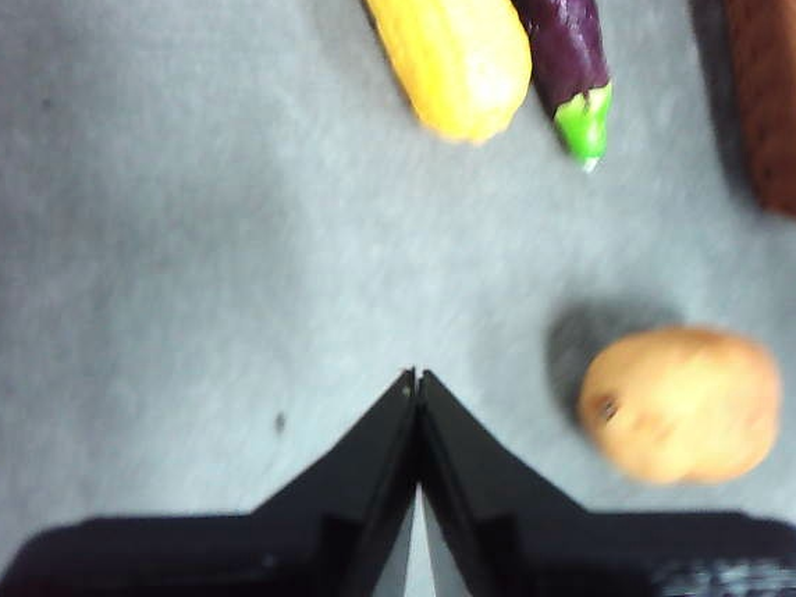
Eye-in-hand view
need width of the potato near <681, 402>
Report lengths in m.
0.057 m
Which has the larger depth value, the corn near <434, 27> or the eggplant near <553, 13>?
the eggplant
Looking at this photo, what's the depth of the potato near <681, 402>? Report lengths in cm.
21.8 cm
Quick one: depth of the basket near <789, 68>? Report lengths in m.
0.307 m
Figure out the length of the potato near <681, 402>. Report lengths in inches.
3.1 in
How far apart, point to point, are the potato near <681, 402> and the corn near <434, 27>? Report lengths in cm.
15.2 cm
